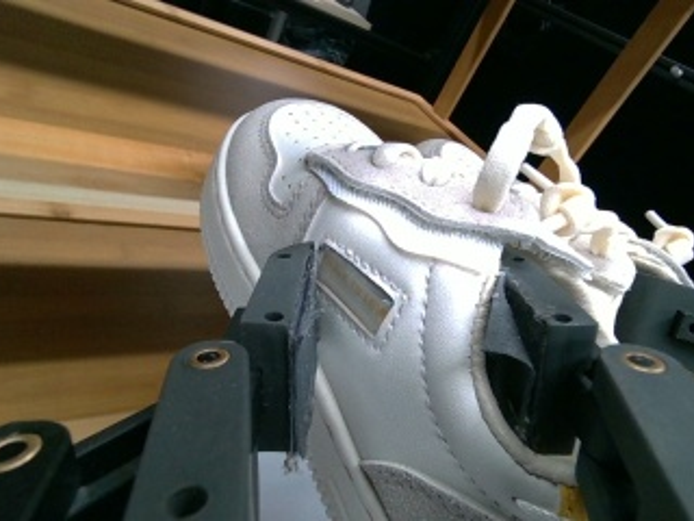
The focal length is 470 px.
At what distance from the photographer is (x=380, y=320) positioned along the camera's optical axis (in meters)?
0.093

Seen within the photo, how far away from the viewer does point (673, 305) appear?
136 millimetres

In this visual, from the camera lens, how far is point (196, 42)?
31.4 cm

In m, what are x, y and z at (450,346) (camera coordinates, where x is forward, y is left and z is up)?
(0.088, -0.019, -0.016)

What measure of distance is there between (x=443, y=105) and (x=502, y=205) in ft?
1.207

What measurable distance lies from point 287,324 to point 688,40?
1.275 metres

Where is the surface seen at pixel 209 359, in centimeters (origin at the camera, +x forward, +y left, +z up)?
(7.1, 2.1, -1.5)

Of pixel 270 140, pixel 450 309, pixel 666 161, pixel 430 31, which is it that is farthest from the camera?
pixel 430 31

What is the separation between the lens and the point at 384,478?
8.9cm

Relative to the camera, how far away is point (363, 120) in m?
0.346

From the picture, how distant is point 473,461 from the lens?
0.272ft

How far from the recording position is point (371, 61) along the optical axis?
1.563 meters

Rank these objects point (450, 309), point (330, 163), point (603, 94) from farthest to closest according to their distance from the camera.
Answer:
point (603, 94) → point (330, 163) → point (450, 309)

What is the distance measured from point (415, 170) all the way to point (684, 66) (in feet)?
3.888

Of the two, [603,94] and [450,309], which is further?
[603,94]

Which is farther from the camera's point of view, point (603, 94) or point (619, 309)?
point (603, 94)

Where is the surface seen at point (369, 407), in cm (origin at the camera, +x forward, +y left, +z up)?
(9.2, -0.4, -2.9)

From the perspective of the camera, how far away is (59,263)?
0.355m

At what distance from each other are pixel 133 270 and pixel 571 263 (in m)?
0.355

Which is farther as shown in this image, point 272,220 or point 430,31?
point 430,31

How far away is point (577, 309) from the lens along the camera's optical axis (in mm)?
79

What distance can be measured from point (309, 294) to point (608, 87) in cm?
31.7

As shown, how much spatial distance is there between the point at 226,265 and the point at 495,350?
75mm
